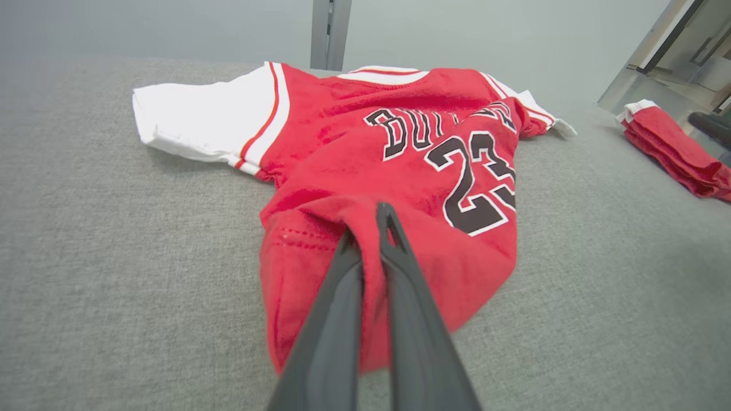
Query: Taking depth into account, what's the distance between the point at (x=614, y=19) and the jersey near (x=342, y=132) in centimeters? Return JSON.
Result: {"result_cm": 100.0}
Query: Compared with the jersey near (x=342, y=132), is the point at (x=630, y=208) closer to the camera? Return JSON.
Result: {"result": false}
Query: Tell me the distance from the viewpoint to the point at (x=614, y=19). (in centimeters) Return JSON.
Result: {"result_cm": 74.2}
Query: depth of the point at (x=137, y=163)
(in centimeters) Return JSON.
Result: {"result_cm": 17.5}
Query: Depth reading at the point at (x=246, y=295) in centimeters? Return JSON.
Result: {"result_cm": 13.5}
